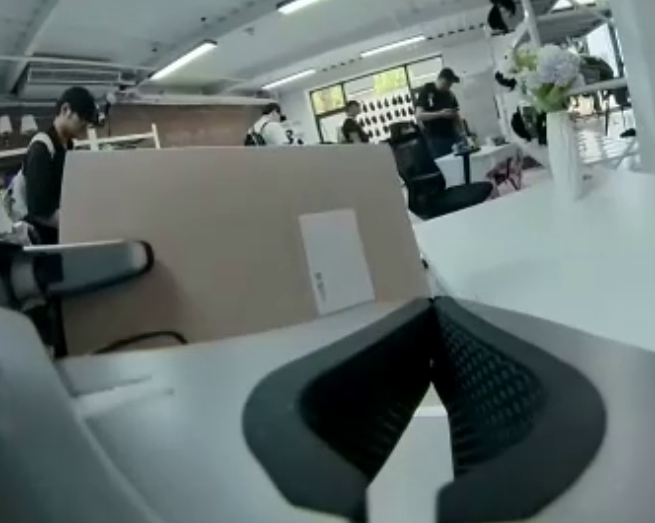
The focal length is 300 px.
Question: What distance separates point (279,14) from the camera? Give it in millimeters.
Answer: About 3076 mm

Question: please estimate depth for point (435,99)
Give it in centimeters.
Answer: About 251.7 cm

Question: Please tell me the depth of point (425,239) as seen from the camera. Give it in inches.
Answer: About 27.4 in

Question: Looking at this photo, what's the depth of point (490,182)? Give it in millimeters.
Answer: About 1967 mm

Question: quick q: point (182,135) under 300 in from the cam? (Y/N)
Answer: Y

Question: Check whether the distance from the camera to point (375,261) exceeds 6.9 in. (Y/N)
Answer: Y

